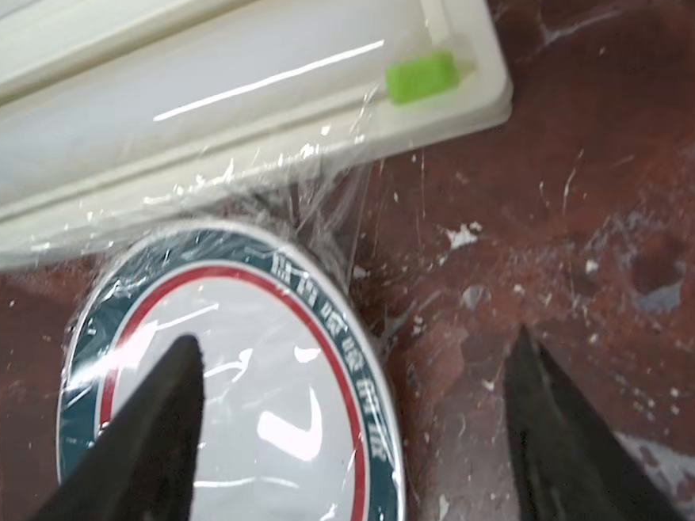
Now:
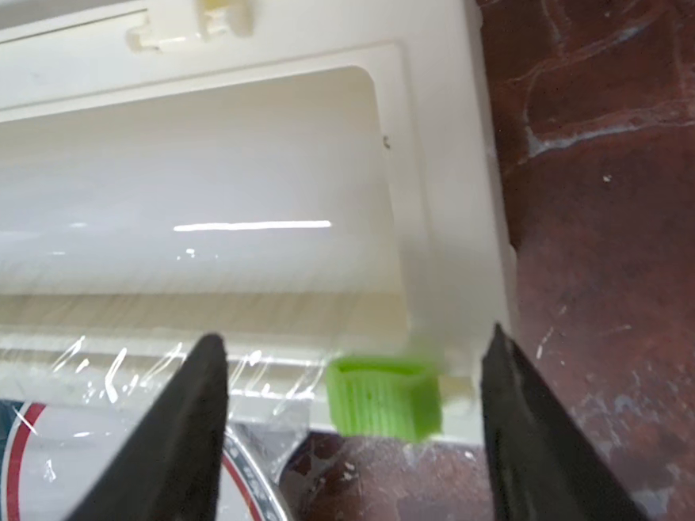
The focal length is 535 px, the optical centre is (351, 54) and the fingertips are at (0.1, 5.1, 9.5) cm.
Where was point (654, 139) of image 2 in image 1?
[632, 18]
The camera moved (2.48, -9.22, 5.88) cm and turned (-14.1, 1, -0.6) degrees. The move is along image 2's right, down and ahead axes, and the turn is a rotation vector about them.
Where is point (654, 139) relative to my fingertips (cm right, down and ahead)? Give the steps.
In image 1: (632, 18)
Lens distortion: small
With the camera's turn undone = (632, 18) rotated by (14.1, -1, 0.6) degrees = (634, -115)
Parallax in y = -115 - 139 = -254 px
Pixels from centre = -115 - 54 = -169 px
Depth = (focal length * move down - pixels from centre * move ahead) / parallax = (535 * (-9.22) - (-169) * 5.88) / (-254) = (-4932.7 - (-993.72)) / (-254) = -3938.98 / (-254) = 15.5 cm
Right of the camera ≈ 8.8 cm
Down from the camera ≈ 2.3 cm
Offset = (right, down, depth) - fingertips = (8.8, 2.3, 15.5) - (0.1, 5.1, 9.5) = (8.7, -2.8, 6.0) cm
Is that point where the fingertips would close? no
